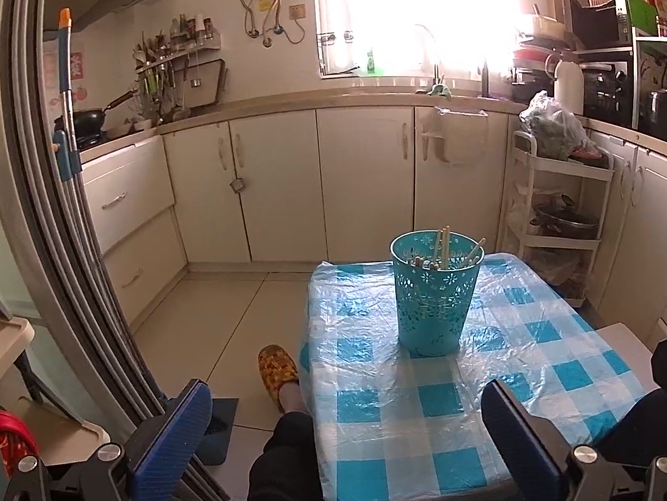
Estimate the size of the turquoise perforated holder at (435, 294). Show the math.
Real size ≈ 19.3 cm
Edge pixels: (434, 230), (447, 354)
Size in the image = sqrt((447 - 434)^2 + (354 - 230)^2) = 125 px
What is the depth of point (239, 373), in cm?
105.2
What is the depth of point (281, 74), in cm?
150.8
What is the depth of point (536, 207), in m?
1.08
